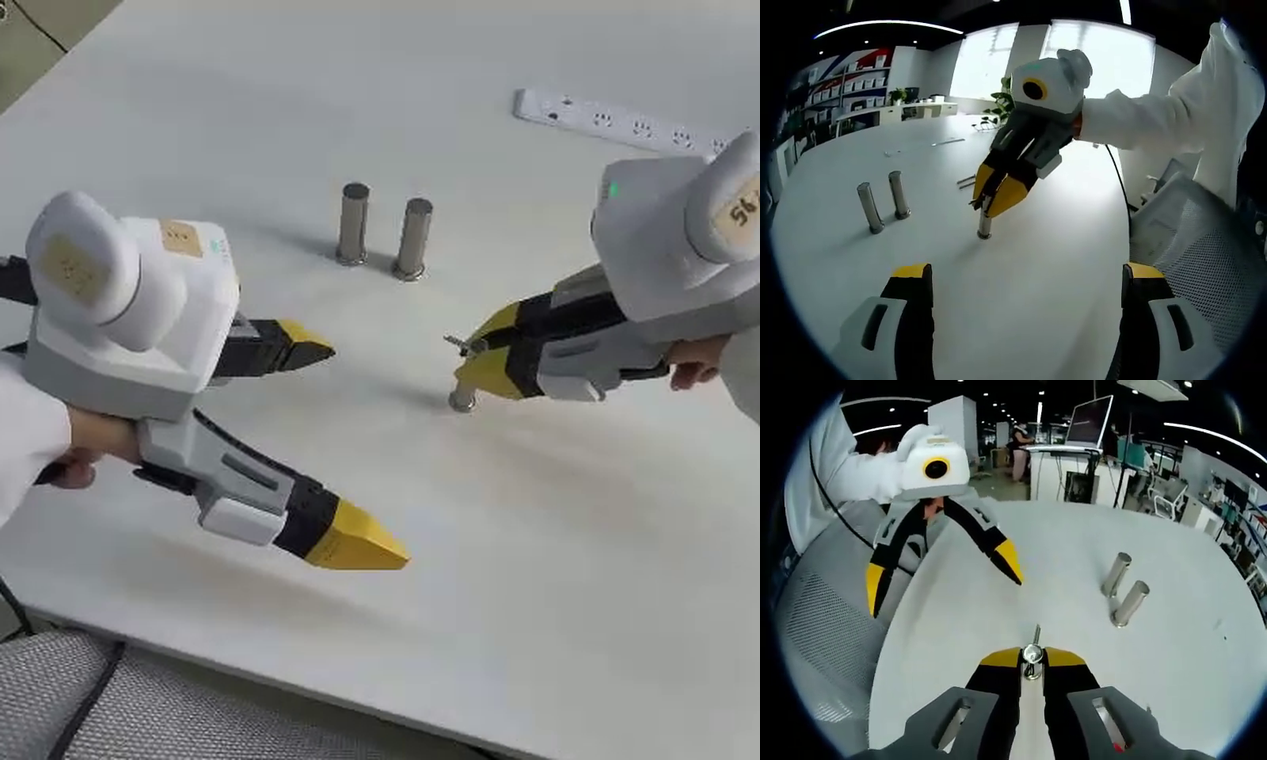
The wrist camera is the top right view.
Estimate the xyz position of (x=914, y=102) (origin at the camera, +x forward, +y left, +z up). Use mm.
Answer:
(2606, 2311, 1943)

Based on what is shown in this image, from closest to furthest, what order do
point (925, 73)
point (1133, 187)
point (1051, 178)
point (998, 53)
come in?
1. point (1051, 178)
2. point (1133, 187)
3. point (998, 53)
4. point (925, 73)

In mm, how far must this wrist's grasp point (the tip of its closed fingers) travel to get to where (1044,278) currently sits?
70

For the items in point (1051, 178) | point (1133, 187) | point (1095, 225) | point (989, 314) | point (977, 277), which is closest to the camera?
point (989, 314)

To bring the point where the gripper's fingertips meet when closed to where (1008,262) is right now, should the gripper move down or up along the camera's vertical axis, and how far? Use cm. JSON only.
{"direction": "down", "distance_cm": 2.2}

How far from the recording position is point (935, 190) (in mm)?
267

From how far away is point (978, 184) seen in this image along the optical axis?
6.91 inches

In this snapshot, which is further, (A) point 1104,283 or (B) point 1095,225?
(B) point 1095,225

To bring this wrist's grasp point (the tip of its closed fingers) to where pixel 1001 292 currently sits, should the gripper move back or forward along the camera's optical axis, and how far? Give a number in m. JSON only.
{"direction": "forward", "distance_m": 0.030}

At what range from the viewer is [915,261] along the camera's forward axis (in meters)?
0.14

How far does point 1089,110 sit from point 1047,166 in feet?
0.35

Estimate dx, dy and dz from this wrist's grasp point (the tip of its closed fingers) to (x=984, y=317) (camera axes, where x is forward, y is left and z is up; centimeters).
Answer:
(0.2, 3.9, -5.4)

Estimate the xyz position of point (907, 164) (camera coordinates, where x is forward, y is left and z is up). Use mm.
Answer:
(321, 275, 68)

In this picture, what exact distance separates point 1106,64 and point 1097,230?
268.4 cm

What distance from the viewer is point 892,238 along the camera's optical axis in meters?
0.16

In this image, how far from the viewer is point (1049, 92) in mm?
138

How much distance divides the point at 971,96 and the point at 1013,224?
12.675 feet

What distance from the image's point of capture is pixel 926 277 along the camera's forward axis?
0.08m

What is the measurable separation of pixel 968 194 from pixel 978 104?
3.51 metres

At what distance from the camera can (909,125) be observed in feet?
2.25

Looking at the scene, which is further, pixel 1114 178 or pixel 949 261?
pixel 1114 178

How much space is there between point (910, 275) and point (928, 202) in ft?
0.60

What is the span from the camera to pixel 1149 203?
0.29 metres

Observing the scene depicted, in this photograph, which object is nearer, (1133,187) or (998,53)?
(1133,187)

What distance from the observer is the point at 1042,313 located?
0.13 metres

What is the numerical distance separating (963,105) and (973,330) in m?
4.07

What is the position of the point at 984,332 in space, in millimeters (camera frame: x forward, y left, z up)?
(104, 34, -121)
